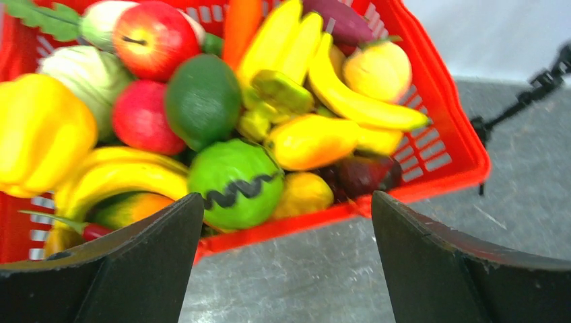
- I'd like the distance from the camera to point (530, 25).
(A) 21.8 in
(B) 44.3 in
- A
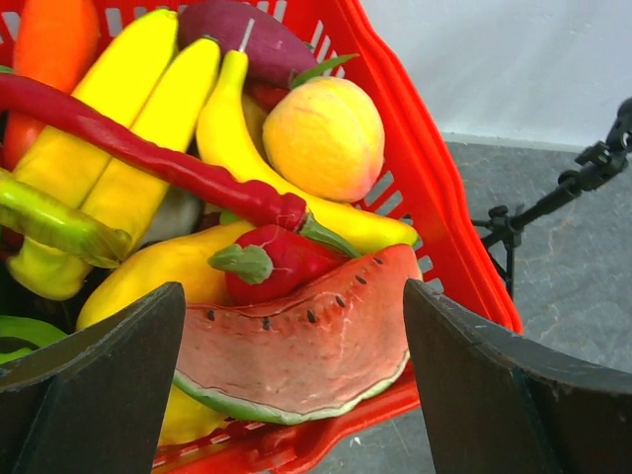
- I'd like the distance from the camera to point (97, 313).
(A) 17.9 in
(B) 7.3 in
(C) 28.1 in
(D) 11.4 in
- B
